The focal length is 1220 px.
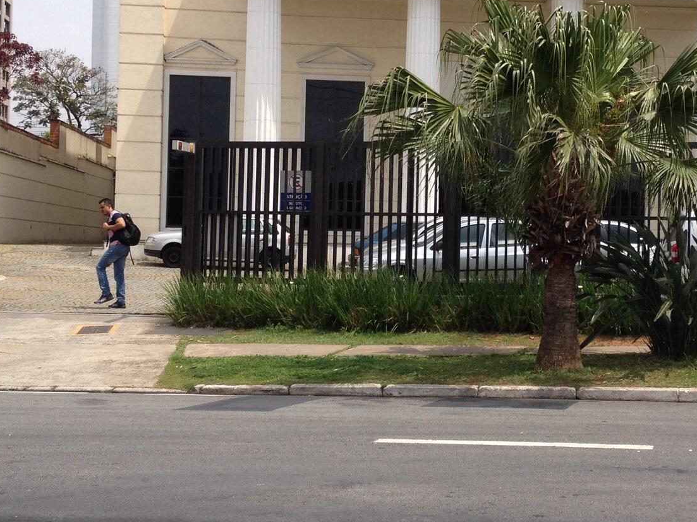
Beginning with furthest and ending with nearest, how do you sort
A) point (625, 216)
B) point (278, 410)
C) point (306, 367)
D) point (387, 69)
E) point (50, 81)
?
point (50, 81) > point (387, 69) > point (625, 216) > point (306, 367) > point (278, 410)

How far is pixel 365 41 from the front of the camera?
3232 centimetres

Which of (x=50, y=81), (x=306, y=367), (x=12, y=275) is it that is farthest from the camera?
(x=50, y=81)

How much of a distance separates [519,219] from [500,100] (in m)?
1.33

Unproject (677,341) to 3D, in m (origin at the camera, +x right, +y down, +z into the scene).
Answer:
(3.59, 0.89, 13.17)

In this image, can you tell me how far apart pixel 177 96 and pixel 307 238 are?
15.7 m

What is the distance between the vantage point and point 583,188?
41.2 feet

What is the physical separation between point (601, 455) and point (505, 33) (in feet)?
18.3

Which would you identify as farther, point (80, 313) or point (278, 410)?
point (80, 313)

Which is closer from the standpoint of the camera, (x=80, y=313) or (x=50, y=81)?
(x=80, y=313)

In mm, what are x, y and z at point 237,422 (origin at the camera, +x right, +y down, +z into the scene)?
(-908, 1338, 10334)

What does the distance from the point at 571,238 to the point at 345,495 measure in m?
6.20

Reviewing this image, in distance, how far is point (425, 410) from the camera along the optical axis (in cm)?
1112

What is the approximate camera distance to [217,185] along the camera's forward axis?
59.4 feet

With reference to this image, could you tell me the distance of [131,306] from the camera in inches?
784

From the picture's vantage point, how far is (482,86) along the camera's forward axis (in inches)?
492

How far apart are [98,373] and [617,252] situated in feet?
19.5

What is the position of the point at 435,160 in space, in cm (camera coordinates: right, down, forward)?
(92, -107, 1300)

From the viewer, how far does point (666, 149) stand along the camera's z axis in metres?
12.6

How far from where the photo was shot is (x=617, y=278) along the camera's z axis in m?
13.5

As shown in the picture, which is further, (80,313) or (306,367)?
(80,313)

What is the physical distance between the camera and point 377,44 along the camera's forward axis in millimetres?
32325

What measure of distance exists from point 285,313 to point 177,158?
53.0 feet
